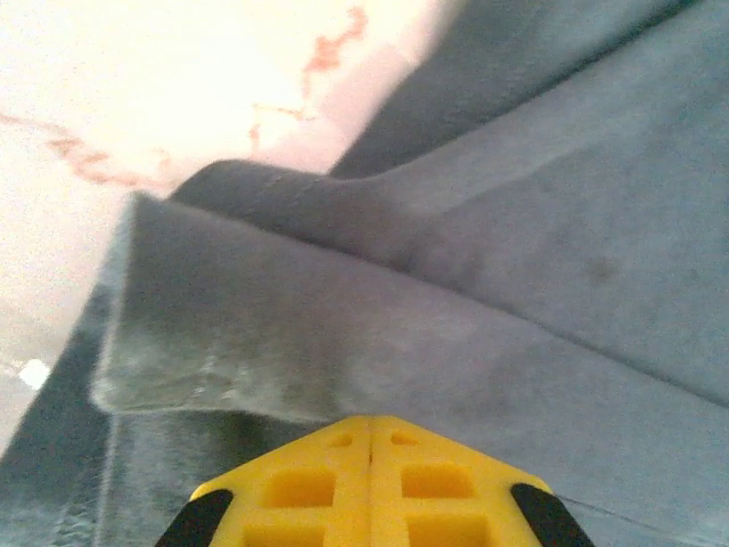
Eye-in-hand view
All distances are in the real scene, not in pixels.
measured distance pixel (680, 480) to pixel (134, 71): 198 mm
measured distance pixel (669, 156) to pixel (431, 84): 80 mm
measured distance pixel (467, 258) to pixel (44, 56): 104 mm
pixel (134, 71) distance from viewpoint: 93 mm
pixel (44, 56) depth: 89 mm
